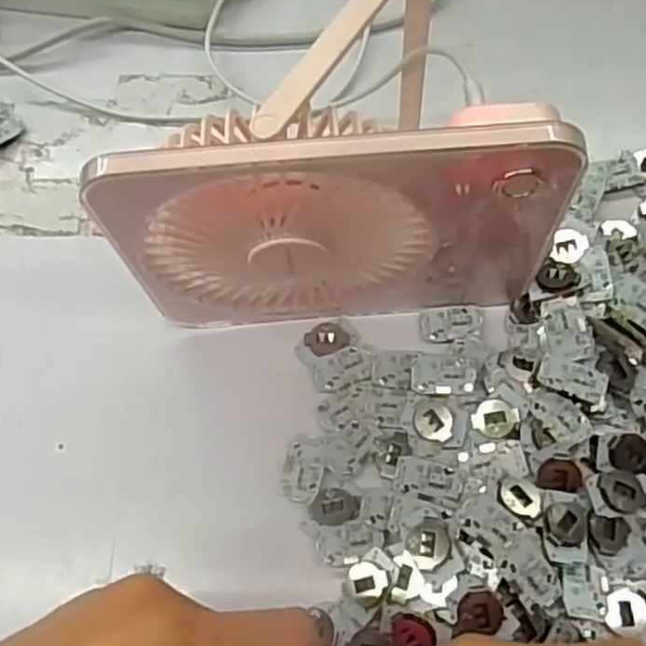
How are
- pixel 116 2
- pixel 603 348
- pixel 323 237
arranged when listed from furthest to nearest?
pixel 116 2, pixel 603 348, pixel 323 237

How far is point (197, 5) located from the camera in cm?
40.4

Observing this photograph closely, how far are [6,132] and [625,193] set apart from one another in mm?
347

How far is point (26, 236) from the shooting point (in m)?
0.379

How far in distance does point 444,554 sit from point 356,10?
21.4 cm

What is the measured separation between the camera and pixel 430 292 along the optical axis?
0.345 m

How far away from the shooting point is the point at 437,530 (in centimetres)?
29.0

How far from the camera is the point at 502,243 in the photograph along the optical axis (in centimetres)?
34.8

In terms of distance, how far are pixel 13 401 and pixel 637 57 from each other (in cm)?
39.8

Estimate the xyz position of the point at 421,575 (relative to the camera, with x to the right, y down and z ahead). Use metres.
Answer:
(0.041, 0.104, 0.289)

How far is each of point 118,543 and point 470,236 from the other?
0.730ft

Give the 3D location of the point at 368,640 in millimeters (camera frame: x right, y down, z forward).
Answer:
(19, 131, 291)

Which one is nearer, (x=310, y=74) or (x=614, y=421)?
(x=310, y=74)

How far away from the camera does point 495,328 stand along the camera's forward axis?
0.340 meters

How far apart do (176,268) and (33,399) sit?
0.107 metres

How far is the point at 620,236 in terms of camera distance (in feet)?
1.142

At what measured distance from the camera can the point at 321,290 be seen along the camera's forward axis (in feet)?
1.072

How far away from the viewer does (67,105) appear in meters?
0.411

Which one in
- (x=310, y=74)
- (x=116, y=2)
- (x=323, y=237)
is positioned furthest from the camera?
(x=116, y=2)

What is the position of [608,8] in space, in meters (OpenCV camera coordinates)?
(0.177, -0.195, 0.420)

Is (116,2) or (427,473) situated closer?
(427,473)

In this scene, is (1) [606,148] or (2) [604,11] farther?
(2) [604,11]

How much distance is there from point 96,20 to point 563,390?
0.341 m
